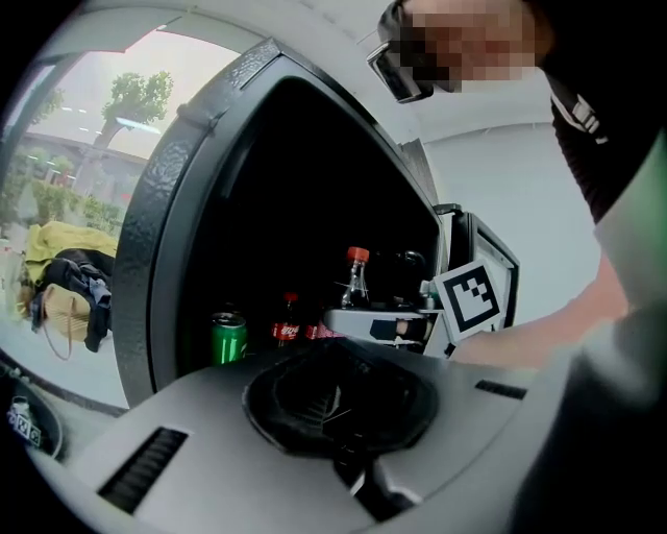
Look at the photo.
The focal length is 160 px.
**Question:** If I'm looking through this camera, how far away is point (391, 134) (inches)?
**Answer:** 43.3 in

**Question:** Checking: how far is point (474, 231) from my camera right now (inches)?
**Answer:** 8.8 in

**Question:** Measure how far point (285, 340) and point (391, 134) are from each other. Use inches.
**Answer:** 64.3 in

**Question:** what is distance of point (222, 356) to the camera
Use inches.
**Answer:** 6.5 in

**Question:** If you measured from the camera, would point (285, 340) or point (223, 318) be closer?
**Answer:** Point (223, 318)

**Question:** What's the distance from my viewpoint to point (434, 160) (inches)?
**Answer:** 58.0 in

**Question:** From the camera, how far is point (434, 141) (inches)?
**Answer:** 54.8 in

